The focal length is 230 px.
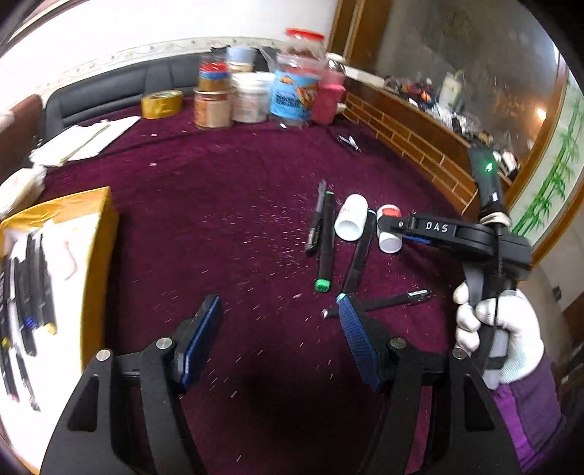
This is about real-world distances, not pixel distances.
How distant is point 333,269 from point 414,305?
0.104 meters

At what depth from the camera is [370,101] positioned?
0.988 meters

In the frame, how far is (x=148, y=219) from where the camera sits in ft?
0.751

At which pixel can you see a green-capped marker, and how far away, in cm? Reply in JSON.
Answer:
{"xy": [326, 249], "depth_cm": 22.7}

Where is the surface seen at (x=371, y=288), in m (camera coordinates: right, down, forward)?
(0.095, 0.050, 0.218)

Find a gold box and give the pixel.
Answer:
(54, 263)

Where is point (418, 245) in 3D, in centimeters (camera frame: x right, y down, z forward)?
(19.5, 0.7, 27.5)

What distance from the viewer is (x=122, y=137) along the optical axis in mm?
353

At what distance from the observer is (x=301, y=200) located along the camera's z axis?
0.291 meters

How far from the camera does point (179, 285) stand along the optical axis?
18.6 centimetres

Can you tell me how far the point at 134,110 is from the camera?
1.498 ft

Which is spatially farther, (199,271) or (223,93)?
(223,93)

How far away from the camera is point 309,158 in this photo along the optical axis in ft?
1.215

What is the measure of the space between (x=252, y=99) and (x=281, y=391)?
0.479 m

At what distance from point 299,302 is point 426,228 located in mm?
130

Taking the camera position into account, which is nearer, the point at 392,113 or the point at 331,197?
the point at 331,197

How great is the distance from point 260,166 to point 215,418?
0.320 m

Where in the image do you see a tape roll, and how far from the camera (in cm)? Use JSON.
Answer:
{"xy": [162, 104], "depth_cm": 40.9}

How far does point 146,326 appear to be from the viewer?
0.508ft

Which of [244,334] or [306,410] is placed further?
[244,334]
